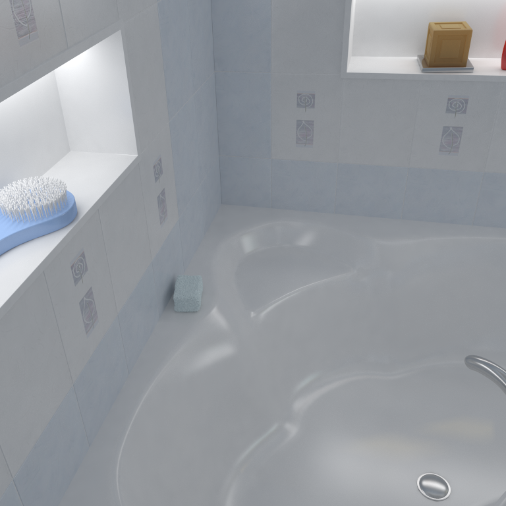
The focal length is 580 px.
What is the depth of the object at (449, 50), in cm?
196.0
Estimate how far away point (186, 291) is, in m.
1.866
